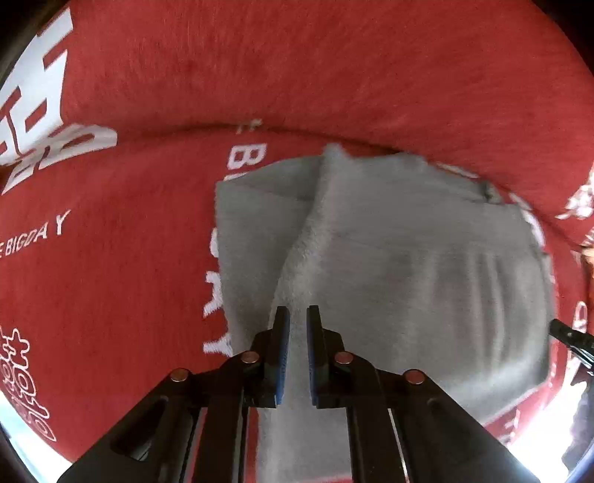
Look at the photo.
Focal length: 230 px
which one closer to camera, the surface at x=460, y=208 or the surface at x=312, y=291?
1: the surface at x=460, y=208
2: the surface at x=312, y=291
2
Find the real distance, not the image one, between the surface at x=402, y=188 and the surface at x=312, y=291.
1: 7 centimeters
2: 13 centimeters
3: 27 centimeters
2
Distance, the surface at x=129, y=340 to the surface at x=237, y=267?
1: 12 centimeters
2: 7 centimeters
1
